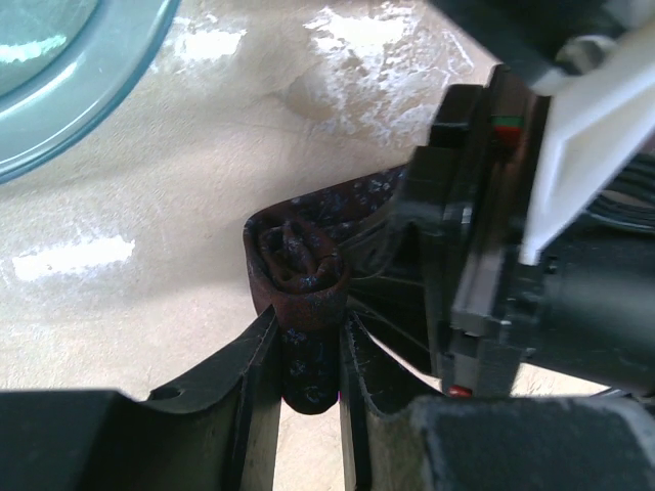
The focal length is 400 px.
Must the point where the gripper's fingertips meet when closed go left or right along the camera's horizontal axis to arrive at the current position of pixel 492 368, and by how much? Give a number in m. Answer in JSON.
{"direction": "right", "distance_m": 0.052}

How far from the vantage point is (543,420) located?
33mm

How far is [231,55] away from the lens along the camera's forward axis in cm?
16.4

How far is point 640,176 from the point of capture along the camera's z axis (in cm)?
10.3

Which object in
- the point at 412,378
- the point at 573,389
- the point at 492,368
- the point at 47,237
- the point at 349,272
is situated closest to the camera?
the point at 412,378

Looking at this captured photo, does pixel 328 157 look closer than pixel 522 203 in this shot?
No

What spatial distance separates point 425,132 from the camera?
205 mm

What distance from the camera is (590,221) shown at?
0.323 ft

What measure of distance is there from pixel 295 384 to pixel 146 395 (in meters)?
0.118

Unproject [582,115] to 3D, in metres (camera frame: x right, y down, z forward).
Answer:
(0.041, -0.022, 0.065)

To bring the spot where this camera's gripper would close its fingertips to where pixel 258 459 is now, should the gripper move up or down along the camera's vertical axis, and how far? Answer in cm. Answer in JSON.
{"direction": "down", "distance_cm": 2.5}

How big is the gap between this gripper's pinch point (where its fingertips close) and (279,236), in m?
0.032

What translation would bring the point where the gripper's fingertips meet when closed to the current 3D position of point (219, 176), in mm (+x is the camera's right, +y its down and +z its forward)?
(-43, -57, 30)

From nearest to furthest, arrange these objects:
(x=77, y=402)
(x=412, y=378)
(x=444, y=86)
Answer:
(x=77, y=402) < (x=412, y=378) < (x=444, y=86)

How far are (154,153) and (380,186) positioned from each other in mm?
103

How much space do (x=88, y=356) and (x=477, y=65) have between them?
0.238m

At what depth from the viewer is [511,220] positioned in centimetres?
8.3

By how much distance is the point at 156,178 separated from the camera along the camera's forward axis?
0.170 m

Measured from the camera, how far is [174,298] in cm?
19.0

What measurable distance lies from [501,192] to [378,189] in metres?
0.107

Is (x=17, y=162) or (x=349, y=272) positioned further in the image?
(x=349, y=272)

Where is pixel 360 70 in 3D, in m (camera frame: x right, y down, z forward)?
(0.012, -0.083, 0.184)

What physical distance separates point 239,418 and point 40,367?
0.521ft

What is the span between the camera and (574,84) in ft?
0.204

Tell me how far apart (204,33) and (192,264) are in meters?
0.099

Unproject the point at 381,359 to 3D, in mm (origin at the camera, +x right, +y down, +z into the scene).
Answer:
(11, 26, 94)

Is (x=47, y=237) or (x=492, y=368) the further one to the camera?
(x=47, y=237)
